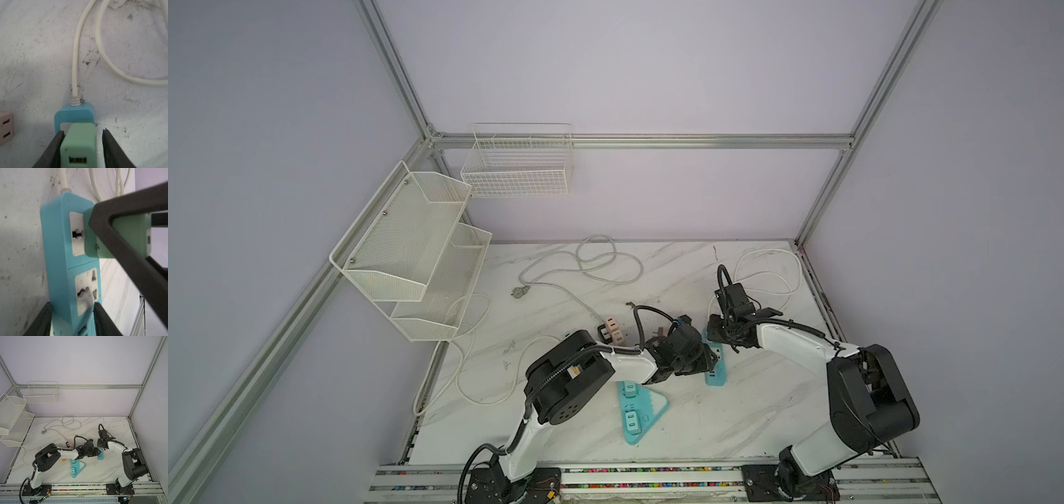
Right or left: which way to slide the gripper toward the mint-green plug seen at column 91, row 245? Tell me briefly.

That's right.

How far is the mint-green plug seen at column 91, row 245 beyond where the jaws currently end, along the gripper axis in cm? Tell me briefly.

1.6cm from the fingertips.

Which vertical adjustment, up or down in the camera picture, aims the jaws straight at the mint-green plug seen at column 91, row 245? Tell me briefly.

Shift up, then it points at the mint-green plug seen at column 91, row 245.

